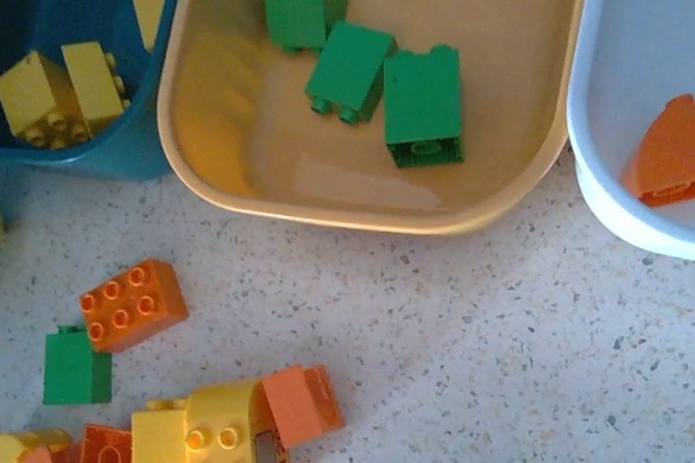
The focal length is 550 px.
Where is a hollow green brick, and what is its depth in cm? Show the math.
Location: (306, 2)
Opposite edges: (265, 11), (345, 11)
Span in pixels = 345 − 265 = 80 px
Physical span ≈ 3.9 cm
Distance from the camera = focal length × physical span ÷ span in pixels = 550 × 3.9 ÷ 80 = 26.8 cm
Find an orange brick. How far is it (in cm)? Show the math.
Location: (141, 301)
Opposite edges: (88, 329), (177, 283)
Span in pixels = √((177 − 88)² + (329 − 283)²) = 100 px
Physical span ≈ 5.0 cm
Distance from the camera = focal length × physical span ÷ span in pixels = 550 × 5.0 ÷ 100 = 27.5 cm
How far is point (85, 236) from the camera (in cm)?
31.3
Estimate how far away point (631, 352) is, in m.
0.224
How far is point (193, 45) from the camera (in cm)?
23.5
